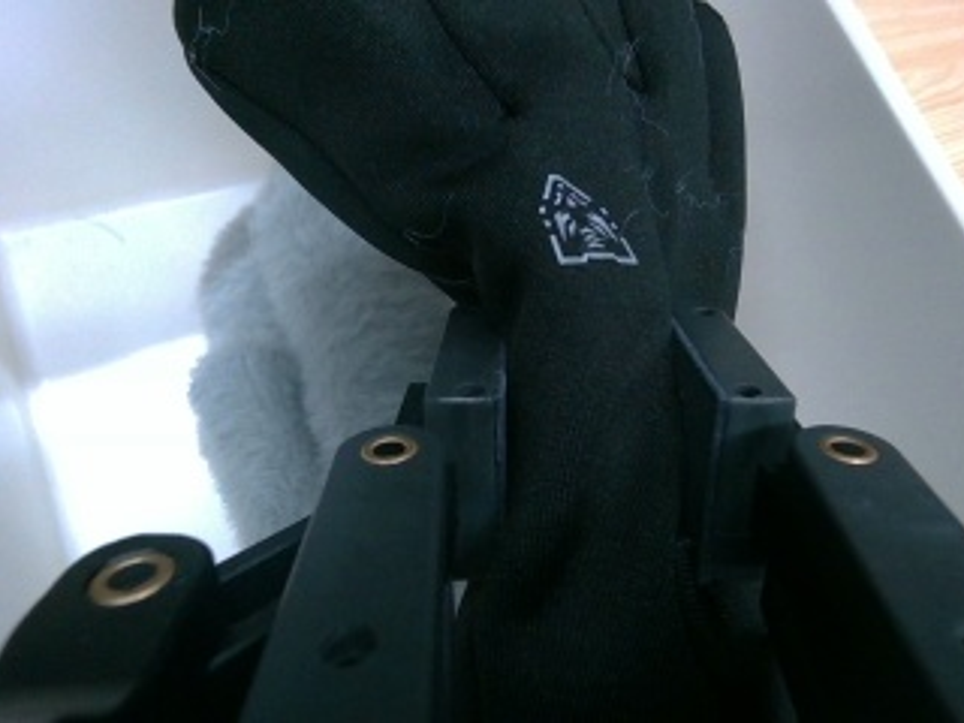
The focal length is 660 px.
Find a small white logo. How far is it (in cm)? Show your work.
Location: (585, 236)
Endpoints: (555, 176), (596, 257)
Size in the image = sqrt((596 - 555)^2 + (257 - 176)^2) = 91 px
Real size: about 1.4 cm
Distance = focal length * real size / size in the image = 660 * 1.4 / 91 = 10.2 cm
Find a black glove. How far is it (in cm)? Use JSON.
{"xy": [510, 131], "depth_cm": 10.2}
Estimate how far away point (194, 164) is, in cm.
23.3
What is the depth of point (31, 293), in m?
0.214
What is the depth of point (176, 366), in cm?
21.9
